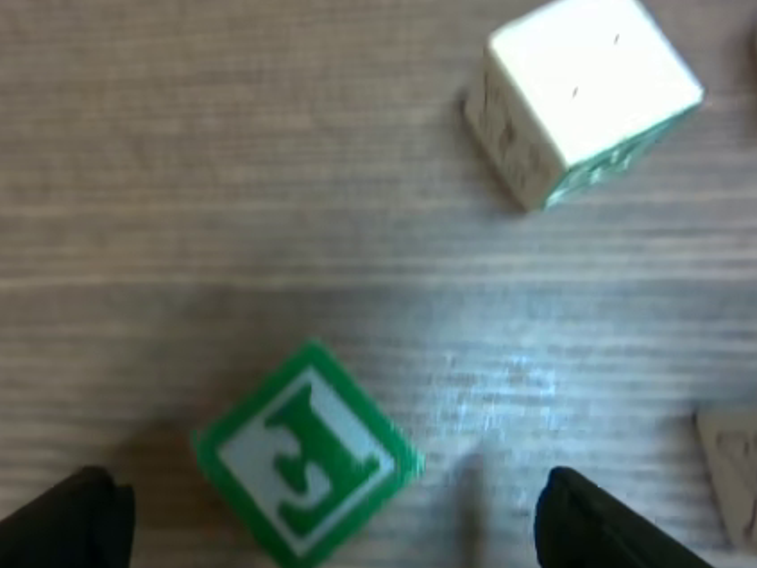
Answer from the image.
Query: Quick check: width of the green-faced cube @ (305, 456)? Measure in cm. Tell me briefly.
Result: Looks like 3.0 centimeters.
